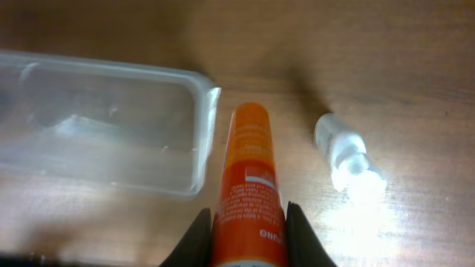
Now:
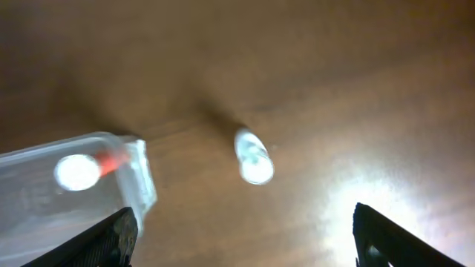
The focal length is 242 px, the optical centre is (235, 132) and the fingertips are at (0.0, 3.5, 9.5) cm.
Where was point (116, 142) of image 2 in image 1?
[204, 85]
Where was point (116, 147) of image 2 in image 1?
[202, 91]
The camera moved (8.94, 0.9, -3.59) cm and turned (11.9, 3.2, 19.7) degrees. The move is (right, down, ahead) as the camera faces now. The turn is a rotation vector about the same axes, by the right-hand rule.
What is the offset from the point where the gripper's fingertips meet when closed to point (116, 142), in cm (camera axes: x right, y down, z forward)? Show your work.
Same point in image 1: (204, 85)
Lens distortion: small
Without the rotation = (204, 85) rotated by (-11.9, -3.2, -19.7) degrees = (185, 150)
Parallax in x = 185 - 116 = 69 px
Pixels from centre = 185 - 235 = -50 px
Depth = (focal length * move right - pixels from centre * move ahead) / parallax = (242 * 8.94 - (-50) * (-3.59)) / 69 = (2163.48 - 179.5) / 69 = 1983.98 / 69 = 28.8 cm
Right of the camera: about -14.3 cm
Down from the camera: about 1.1 cm
Offset = (right, down, depth) - fingertips = (-14.3, 1.1, 28.8) - (0.0, 3.5, 9.5) = (-14.3, -2.4, 19.3) cm
Between the fingers? no
